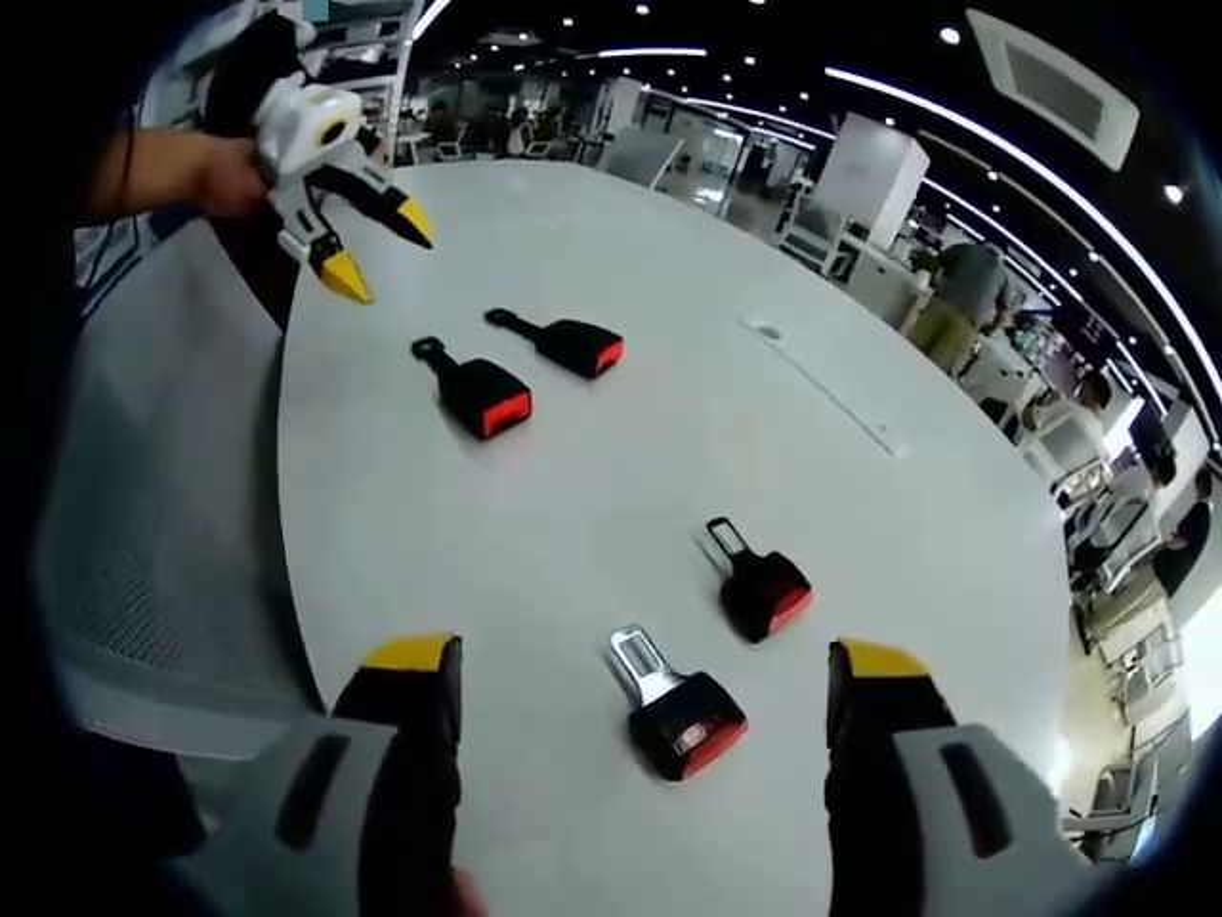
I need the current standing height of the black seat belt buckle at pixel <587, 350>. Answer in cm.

3.3 centimeters.

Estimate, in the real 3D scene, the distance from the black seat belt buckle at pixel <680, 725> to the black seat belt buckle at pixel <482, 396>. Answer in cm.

24.5 centimeters.

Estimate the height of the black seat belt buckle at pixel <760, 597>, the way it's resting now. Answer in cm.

3.0 centimeters.

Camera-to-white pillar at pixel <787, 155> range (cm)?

401.0 centimeters.

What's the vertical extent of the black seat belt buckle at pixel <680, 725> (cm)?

3.1 centimeters.

